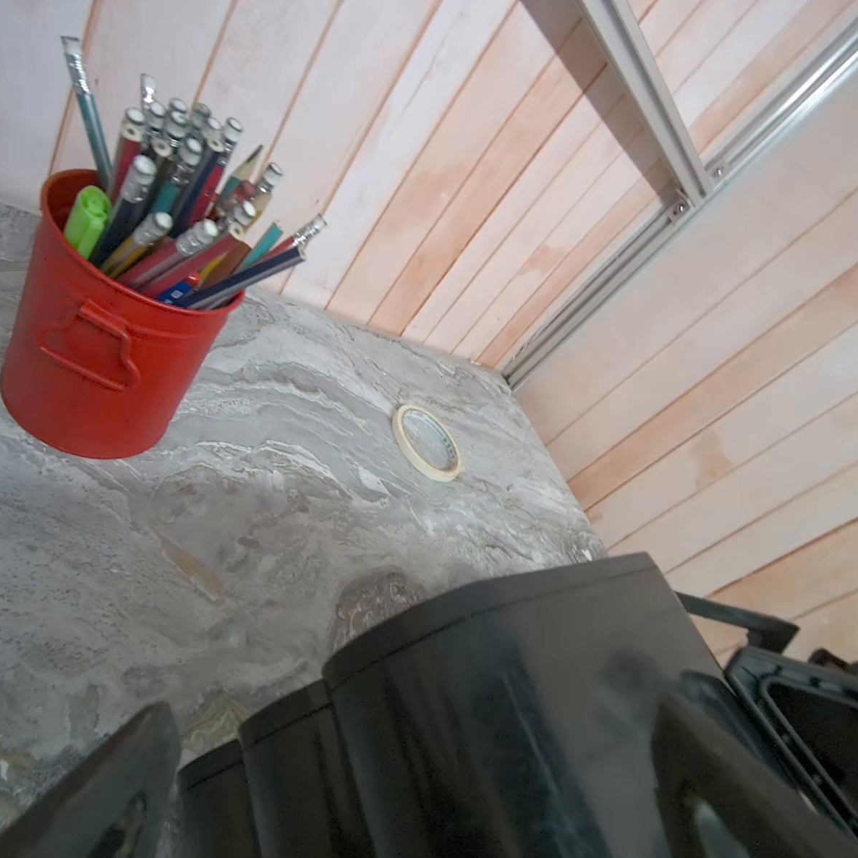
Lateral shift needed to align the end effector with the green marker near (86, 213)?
13.0 cm to the left.
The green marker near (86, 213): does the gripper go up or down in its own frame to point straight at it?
Up.
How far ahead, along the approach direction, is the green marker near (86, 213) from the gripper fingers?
15.0 cm.
